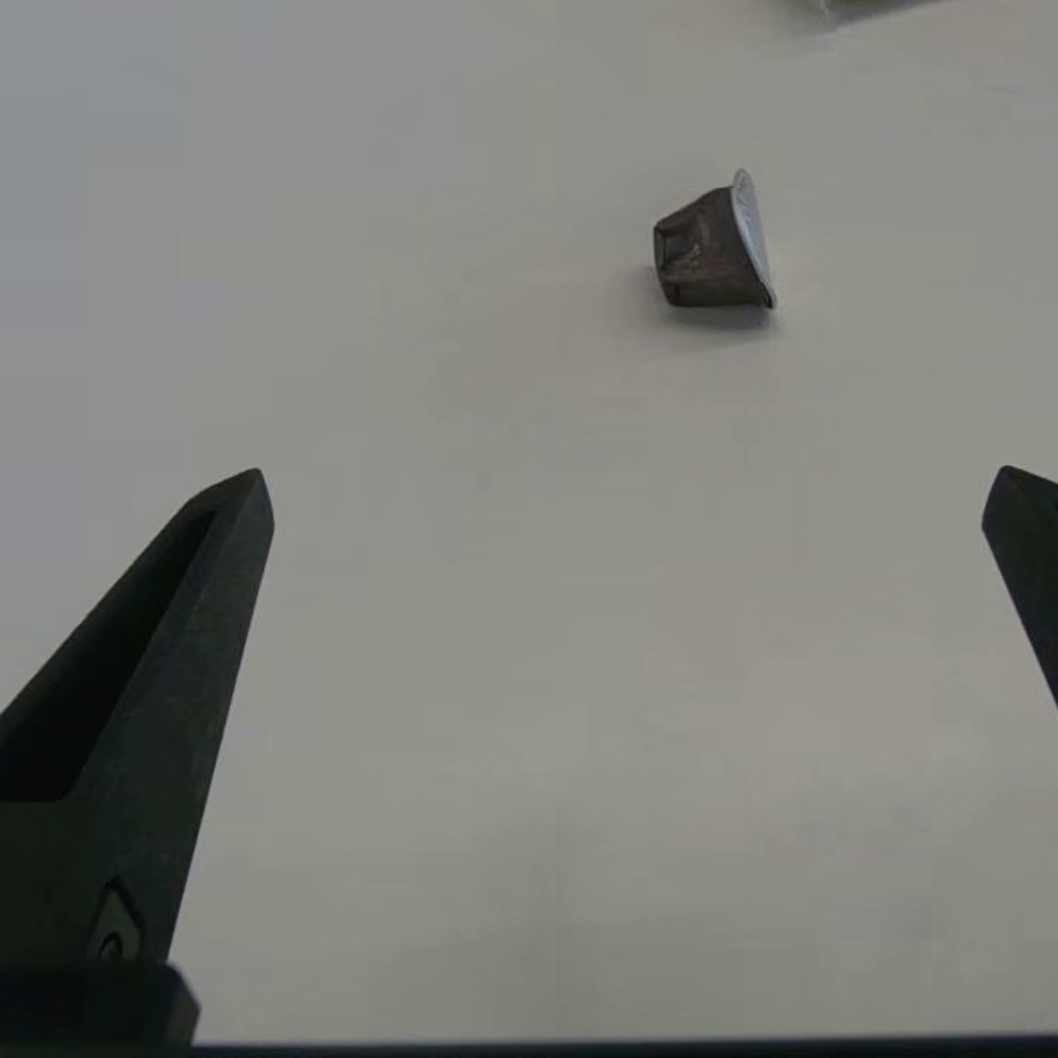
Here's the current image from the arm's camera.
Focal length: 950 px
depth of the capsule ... 0.24 metres.
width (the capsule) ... 0.03 metres.
